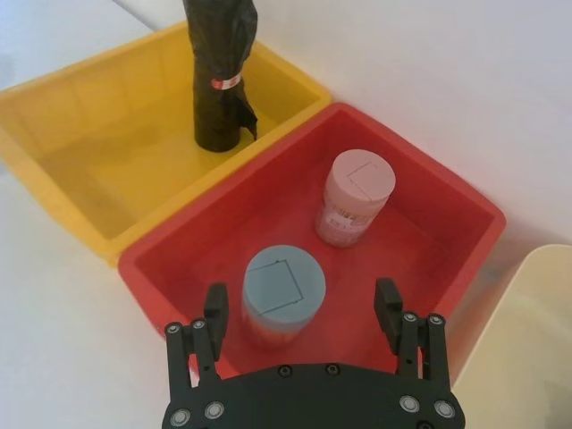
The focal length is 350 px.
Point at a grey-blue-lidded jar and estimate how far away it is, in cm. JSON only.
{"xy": [284, 281], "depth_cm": 20.7}
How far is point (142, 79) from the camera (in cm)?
35.2
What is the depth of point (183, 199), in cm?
24.4
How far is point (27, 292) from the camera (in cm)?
26.1
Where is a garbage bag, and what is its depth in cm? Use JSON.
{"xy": [223, 26], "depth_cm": 23.5}
